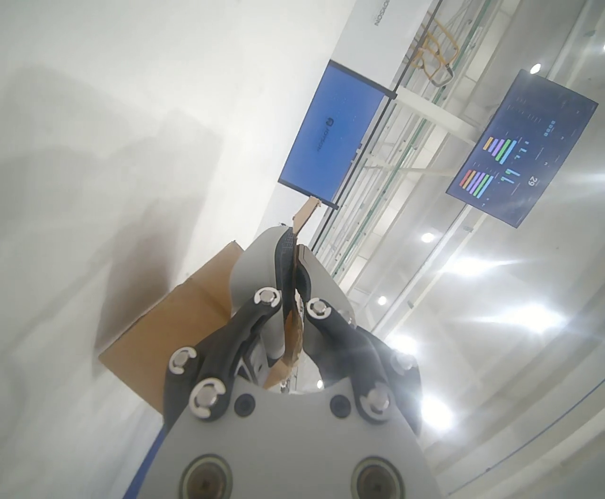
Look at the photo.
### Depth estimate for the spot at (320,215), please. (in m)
About 3.10 metres.

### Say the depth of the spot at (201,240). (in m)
Its depth is about 0.23 metres.

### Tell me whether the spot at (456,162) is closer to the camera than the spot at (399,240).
yes

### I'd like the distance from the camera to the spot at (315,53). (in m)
The depth is 0.33 metres.

